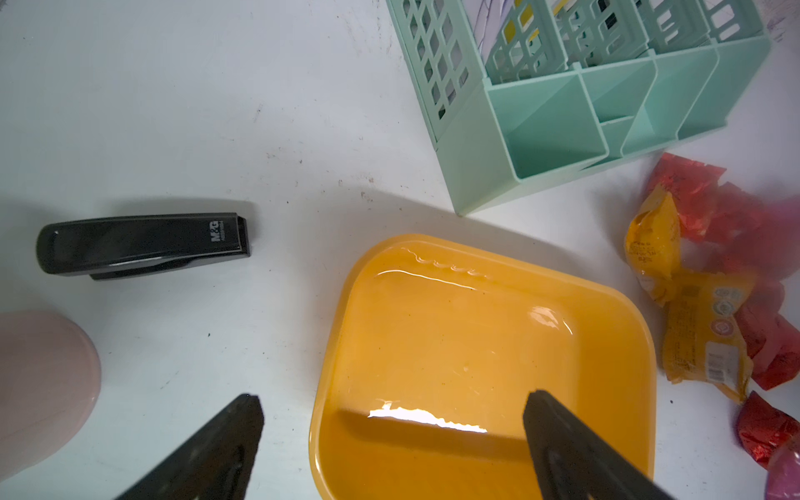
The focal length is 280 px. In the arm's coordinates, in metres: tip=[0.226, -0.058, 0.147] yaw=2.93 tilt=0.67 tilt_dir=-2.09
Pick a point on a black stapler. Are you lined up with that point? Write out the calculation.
Black stapler: at (115, 247)
Going straight down, the gripper lands at: (355, 342)
Error right in the image ≈ -0.148 m
Error up in the image ≈ 0.062 m
Image right, in the arm's axes = (cos(yaw), sin(yaw)) = (cos(2.93), sin(2.93)) = (-0.978, 0.210)
Image up, in the arm's axes = (-sin(yaw), cos(yaw)) = (-0.210, -0.978)
Move = error right × image right + error up × image up = -0.148 × (-0.978, 0.210) + 0.062 × (-0.210, -0.978) = (0.132, -0.092) m
New position = tip + move = (0.226, -0.058) + (0.132, -0.092) = (0.358, -0.150) m
Length of the move = √(0.132² + (-0.092)²) = 0.161 m
Lined up (within 0.02 m)? 0.161 ≥ 0.02, so no
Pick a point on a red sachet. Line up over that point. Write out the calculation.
Red sachet: at (687, 178)
Going straight down, the gripper lands at: (355, 342)
Error right in the image ≈ 0.344 m
Error up in the image ≈ 0.151 m
Image right, in the arm's axes = (cos(yaw), sin(yaw)) = (cos(2.93), sin(2.93)) = (-0.978, 0.210)
Image up, in the arm's axes = (-sin(yaw), cos(yaw)) = (-0.210, -0.978)
Move = error right × image right + error up × image up = 0.344 × (-0.978, 0.210) + 0.151 × (-0.210, -0.978) = (-0.368, -0.075) m
New position = tip + move = (0.226, -0.058) + (-0.368, -0.075) = (-0.142, -0.133) m
Length of the move = √((-0.368)² + (-0.075)²) = 0.376 m
Lined up to begin with (within 0.02 m)? 0.376 ≥ 0.02, so no
